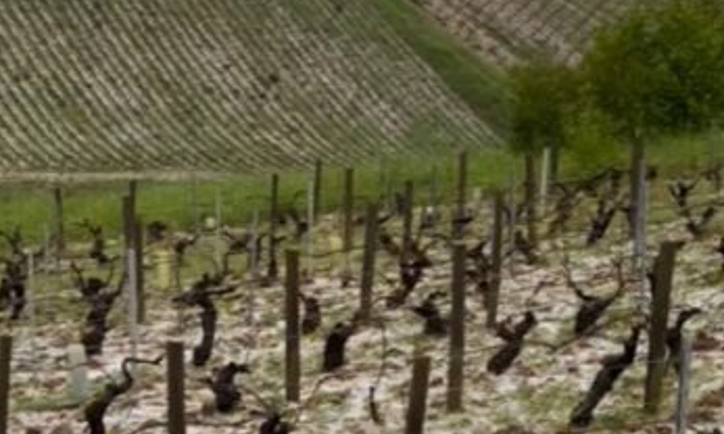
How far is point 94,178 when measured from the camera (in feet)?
136

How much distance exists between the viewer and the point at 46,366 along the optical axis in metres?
13.9

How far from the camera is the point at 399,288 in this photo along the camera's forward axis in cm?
1496

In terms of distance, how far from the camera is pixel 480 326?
13.9m

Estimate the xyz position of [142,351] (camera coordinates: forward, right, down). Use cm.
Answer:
(1430, -222, 136)

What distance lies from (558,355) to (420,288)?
12.8 ft

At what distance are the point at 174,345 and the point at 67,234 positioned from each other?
16788 millimetres

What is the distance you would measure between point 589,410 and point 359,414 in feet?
6.49

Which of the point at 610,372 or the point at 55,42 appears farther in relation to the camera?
the point at 55,42

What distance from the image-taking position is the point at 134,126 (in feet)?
160

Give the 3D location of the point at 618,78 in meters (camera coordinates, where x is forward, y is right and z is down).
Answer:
(36.44, 6.54, -3.53)

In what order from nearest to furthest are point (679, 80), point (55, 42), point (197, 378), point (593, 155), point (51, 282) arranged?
1. point (197, 378)
2. point (51, 282)
3. point (593, 155)
4. point (679, 80)
5. point (55, 42)

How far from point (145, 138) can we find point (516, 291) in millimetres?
33661

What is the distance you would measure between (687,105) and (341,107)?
2058cm

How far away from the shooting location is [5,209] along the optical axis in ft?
93.0

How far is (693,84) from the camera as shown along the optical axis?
3616 cm

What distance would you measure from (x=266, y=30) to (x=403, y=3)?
33.1ft

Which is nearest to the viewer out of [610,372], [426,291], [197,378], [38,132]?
[610,372]

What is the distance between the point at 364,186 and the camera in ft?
97.4

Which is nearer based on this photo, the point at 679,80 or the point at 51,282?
the point at 51,282

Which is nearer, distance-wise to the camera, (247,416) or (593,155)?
(247,416)

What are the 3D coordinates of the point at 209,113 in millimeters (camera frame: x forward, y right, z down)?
(51449, -5505, -3726)

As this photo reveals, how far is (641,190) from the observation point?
14.6 metres
